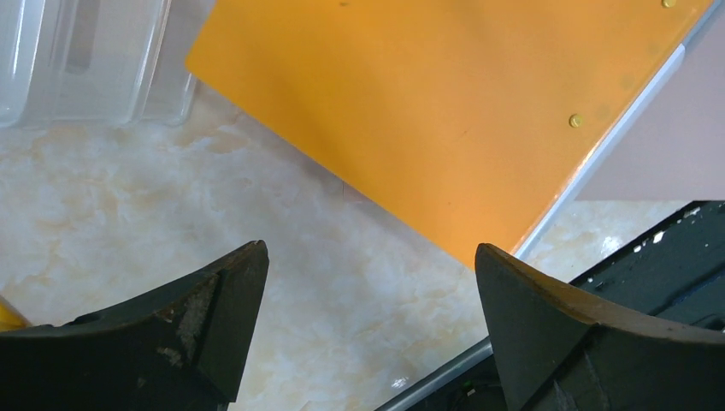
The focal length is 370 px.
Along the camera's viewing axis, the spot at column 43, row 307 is 0.283 m out.
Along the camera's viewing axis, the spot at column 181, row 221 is 0.274 m out.
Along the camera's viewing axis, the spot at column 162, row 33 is 0.229 m out.
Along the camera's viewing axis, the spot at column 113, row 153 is 0.261 m out.
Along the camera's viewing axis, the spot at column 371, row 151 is 0.236 m out.
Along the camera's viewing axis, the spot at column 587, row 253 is 0.298 m out.
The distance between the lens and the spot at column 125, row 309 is 0.082 m.
